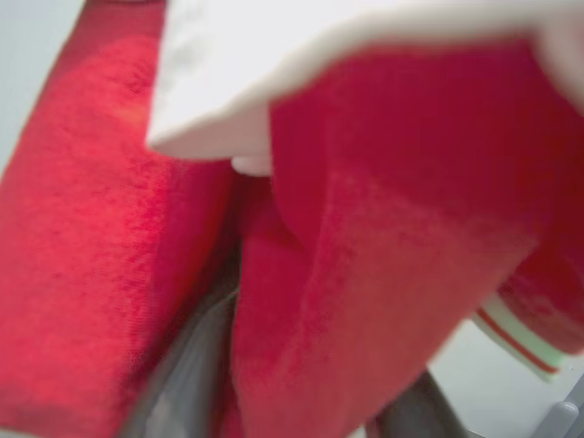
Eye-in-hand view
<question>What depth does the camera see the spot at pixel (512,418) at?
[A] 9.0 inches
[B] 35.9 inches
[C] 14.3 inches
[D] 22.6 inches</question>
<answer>D</answer>
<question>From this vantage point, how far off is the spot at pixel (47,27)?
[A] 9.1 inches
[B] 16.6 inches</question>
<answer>B</answer>
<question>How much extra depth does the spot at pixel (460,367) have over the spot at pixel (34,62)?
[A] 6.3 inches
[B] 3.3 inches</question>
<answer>A</answer>
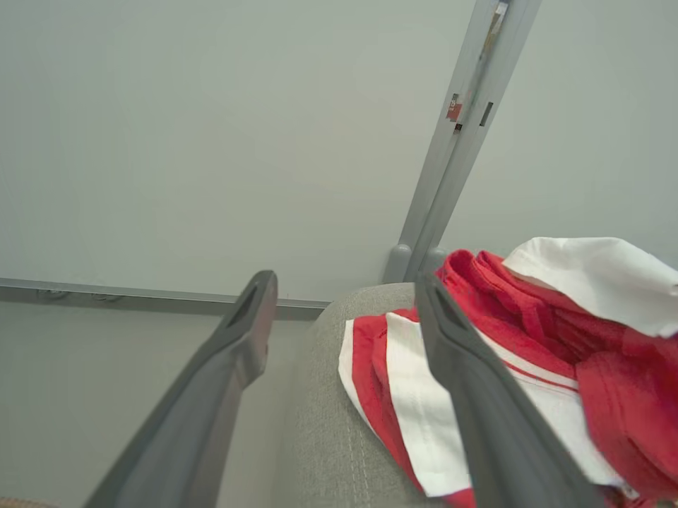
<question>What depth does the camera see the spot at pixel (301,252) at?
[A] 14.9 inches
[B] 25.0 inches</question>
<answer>B</answer>
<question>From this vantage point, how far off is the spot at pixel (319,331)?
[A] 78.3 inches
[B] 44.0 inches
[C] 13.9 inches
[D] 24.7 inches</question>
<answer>C</answer>
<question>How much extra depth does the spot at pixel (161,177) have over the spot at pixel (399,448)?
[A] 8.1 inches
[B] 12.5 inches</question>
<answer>B</answer>
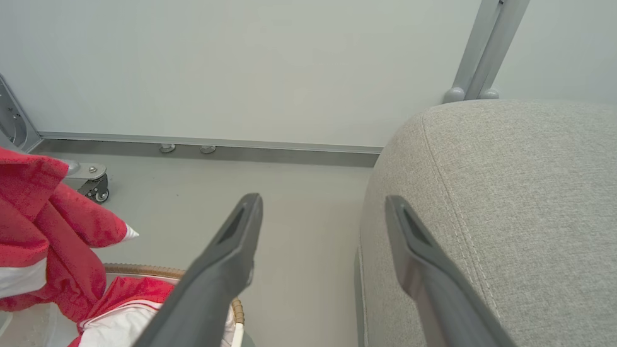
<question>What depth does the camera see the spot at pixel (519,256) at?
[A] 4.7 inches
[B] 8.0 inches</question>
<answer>B</answer>
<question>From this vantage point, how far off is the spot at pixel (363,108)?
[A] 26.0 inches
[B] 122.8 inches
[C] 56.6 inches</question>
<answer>A</answer>
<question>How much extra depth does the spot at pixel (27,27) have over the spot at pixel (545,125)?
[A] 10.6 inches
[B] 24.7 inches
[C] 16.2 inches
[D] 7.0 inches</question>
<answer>A</answer>
